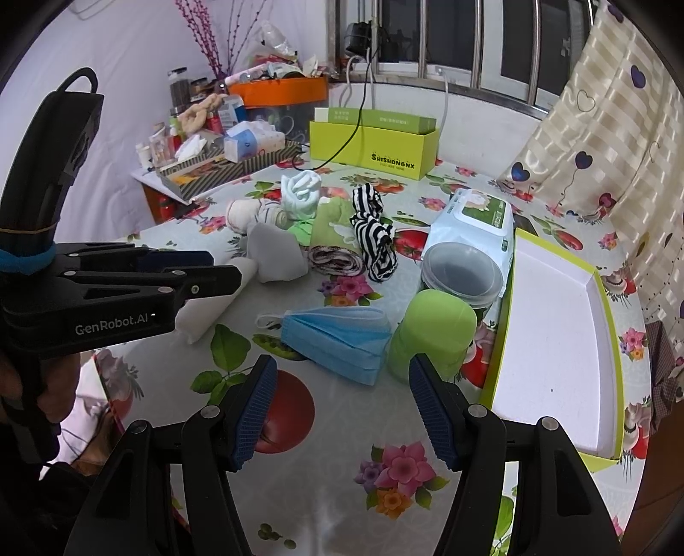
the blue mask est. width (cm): 4.7
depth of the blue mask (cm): 18.2
